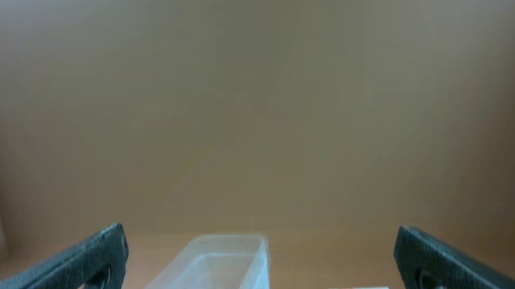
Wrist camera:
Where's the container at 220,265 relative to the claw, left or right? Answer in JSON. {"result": "left"}
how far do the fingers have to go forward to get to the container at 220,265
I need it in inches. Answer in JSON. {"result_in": 10.0}
